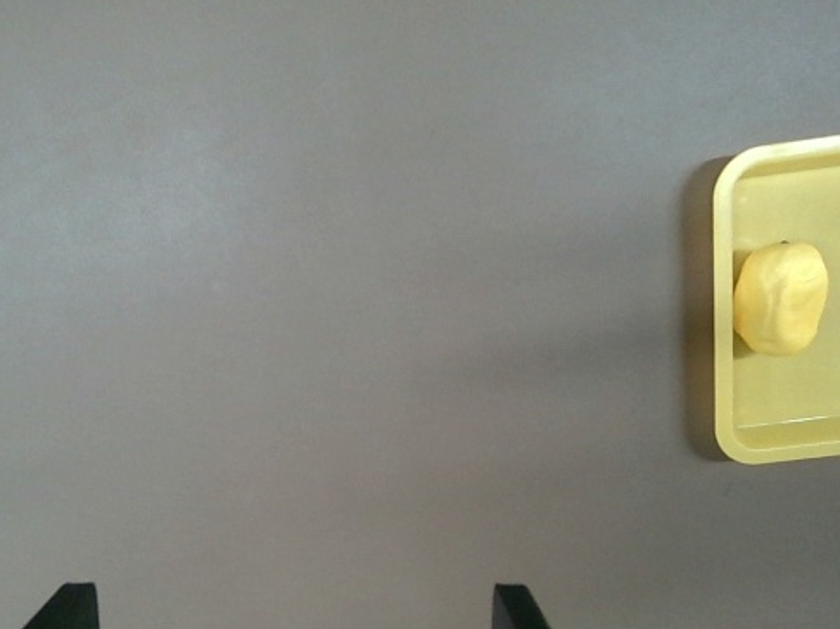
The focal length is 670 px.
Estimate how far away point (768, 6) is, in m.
0.509
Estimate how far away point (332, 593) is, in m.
0.642
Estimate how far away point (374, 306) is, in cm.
58.0
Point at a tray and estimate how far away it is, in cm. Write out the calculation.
Pixel: (811, 403)
Opposite edges: (800, 140), (800, 457)
Size in pixels = 457 - 140 = 317 px
True size ≈ 25.7 cm
Depth = focal length × true size / size in pixels = 670 × 25.7 / 317 = 54.3 cm
